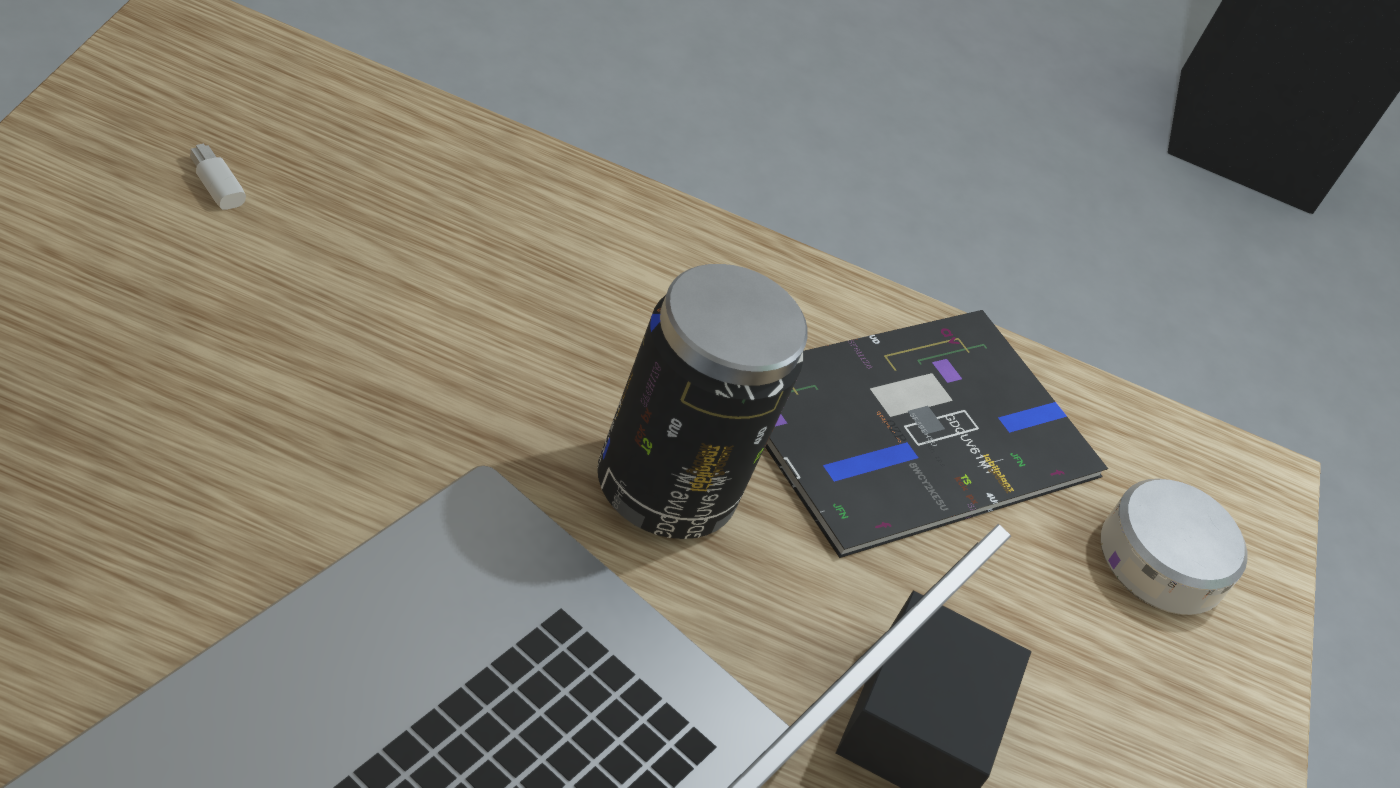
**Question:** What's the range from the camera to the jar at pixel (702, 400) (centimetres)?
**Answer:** 92.0 cm.

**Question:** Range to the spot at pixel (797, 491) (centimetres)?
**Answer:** 105.9 cm.

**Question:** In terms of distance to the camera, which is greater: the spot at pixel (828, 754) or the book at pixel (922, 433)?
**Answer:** The book at pixel (922, 433).

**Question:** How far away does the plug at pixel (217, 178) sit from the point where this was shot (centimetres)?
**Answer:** 108.2 cm.

